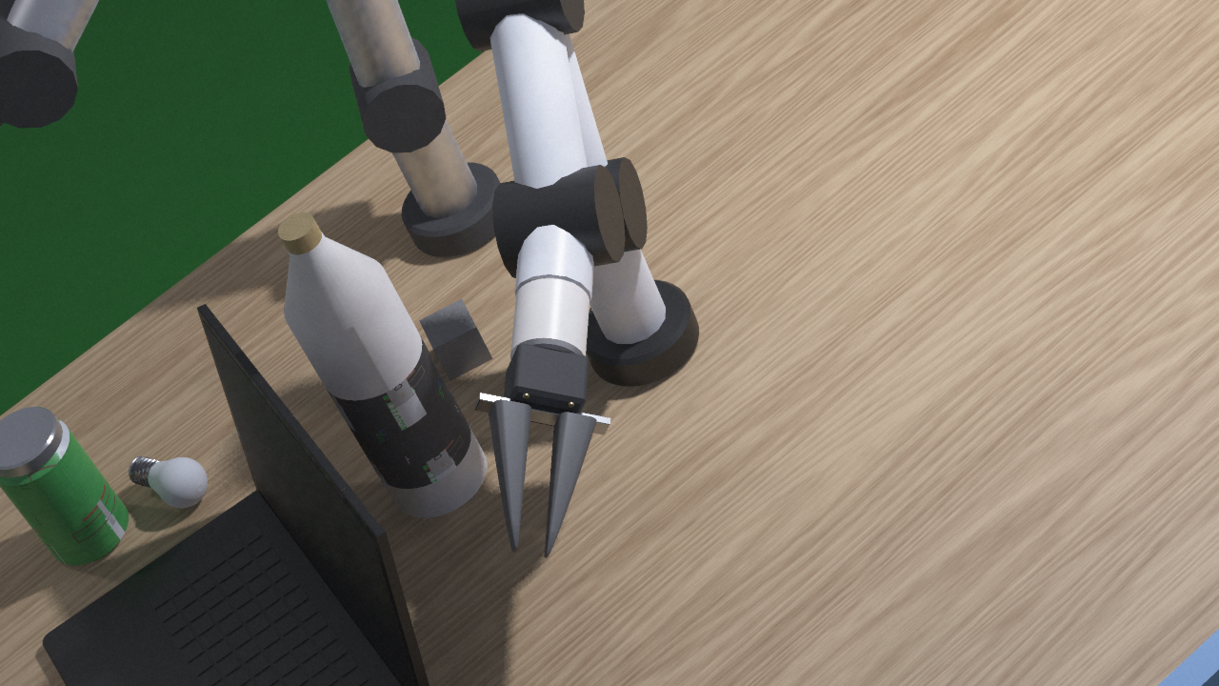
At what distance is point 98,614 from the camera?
2040 mm

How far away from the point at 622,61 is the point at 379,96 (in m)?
0.341

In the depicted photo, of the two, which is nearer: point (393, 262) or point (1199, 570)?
point (1199, 570)

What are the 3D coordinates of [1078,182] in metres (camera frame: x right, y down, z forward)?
(0.404, -0.138, 2.040)

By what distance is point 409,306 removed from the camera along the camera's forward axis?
2.202 meters

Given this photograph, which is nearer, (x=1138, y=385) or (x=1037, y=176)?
(x=1138, y=385)

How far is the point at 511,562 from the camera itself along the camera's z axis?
1.948 metres

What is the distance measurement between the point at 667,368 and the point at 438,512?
0.230 meters

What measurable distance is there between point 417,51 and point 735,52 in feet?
1.106

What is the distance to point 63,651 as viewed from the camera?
202.3cm

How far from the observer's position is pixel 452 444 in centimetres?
197.3

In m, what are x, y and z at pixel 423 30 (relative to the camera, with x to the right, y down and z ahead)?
(-0.305, -0.512, 3.877)

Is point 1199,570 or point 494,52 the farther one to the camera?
point 494,52

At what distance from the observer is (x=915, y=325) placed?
198.6 cm

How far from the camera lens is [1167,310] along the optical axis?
191.2cm

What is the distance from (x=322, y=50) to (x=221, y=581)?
80.00 inches

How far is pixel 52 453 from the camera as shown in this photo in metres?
2.020
